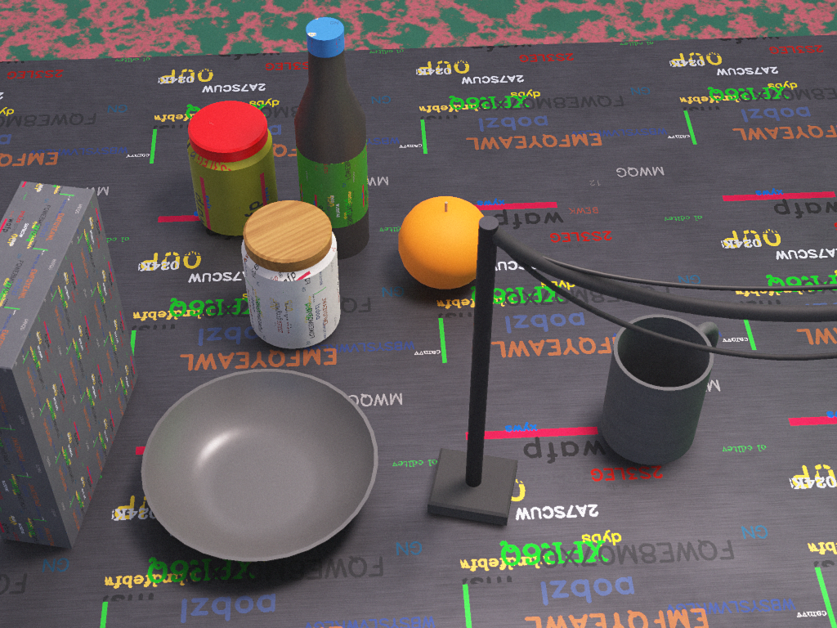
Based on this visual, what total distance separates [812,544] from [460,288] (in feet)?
1.22

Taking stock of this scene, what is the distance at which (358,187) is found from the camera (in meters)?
1.19

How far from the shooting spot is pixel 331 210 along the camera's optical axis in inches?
47.11

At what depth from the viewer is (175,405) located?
42.73 inches

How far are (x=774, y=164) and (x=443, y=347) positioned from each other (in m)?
0.40

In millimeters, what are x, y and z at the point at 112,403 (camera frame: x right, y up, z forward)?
(-242, -71, 1092)

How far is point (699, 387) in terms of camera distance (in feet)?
3.39

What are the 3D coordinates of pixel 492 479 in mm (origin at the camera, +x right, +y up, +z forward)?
(57, -128, 1065)

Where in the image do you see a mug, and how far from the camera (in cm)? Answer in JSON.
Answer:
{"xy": [651, 410], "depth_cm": 104.3}

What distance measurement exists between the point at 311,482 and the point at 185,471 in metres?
0.10

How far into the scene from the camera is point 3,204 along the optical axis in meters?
1.29

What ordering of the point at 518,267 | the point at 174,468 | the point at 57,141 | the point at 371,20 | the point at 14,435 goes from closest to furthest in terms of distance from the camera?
the point at 14,435 < the point at 174,468 < the point at 518,267 < the point at 57,141 < the point at 371,20

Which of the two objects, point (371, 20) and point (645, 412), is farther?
point (371, 20)

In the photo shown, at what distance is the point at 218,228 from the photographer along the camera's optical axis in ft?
4.10

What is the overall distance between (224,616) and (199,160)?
0.41 m

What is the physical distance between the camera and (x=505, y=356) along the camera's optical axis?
3.832 ft

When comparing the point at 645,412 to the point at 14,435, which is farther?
the point at 645,412

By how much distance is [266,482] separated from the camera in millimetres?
1076

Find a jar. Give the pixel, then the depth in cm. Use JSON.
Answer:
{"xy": [291, 274], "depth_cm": 110.3}
